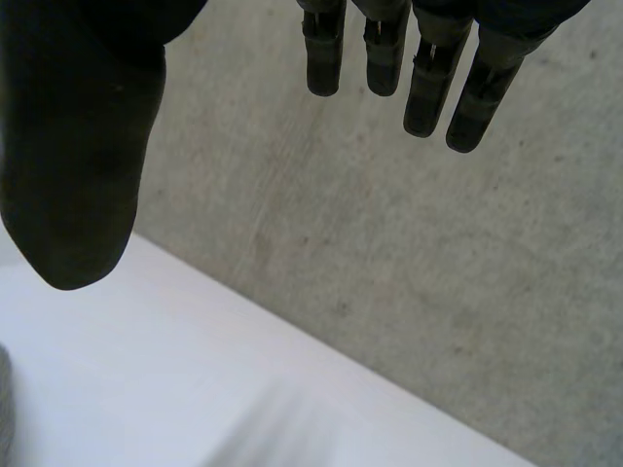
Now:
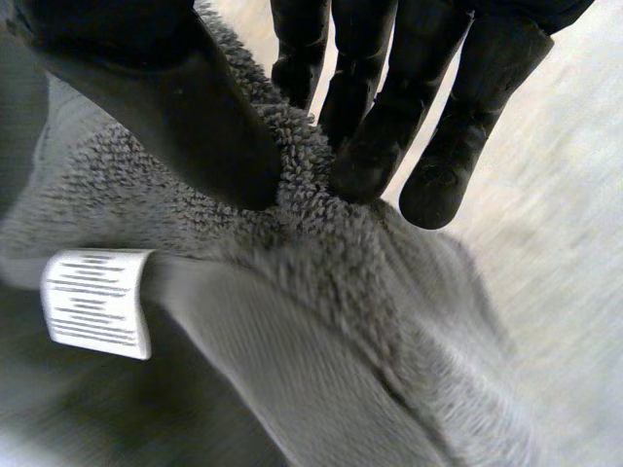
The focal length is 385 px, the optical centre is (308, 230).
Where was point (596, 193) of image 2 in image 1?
out of view
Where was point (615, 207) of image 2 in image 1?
out of view
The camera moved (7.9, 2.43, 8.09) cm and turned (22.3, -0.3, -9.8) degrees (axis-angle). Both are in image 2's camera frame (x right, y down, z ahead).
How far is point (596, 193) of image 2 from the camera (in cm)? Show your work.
Same point in image 1: out of view, so can't triangulate
Depth by eye ~ 51.5 cm
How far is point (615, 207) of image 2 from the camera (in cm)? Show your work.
Same point in image 1: out of view, so can't triangulate
Depth by eye ~ 50.4 cm
